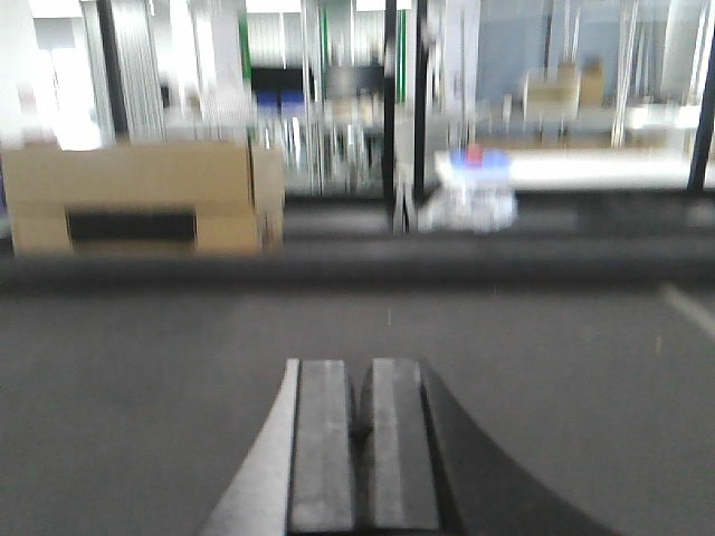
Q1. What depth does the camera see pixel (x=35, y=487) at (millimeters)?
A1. 577 mm

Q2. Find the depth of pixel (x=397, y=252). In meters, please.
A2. 1.071 m

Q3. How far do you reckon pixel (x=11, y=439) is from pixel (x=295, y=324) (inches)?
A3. 16.4 in

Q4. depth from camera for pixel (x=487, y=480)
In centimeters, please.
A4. 7.4 cm

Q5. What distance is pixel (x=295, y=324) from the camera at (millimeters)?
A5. 921 mm

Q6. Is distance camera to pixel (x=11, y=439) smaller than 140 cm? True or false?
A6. true

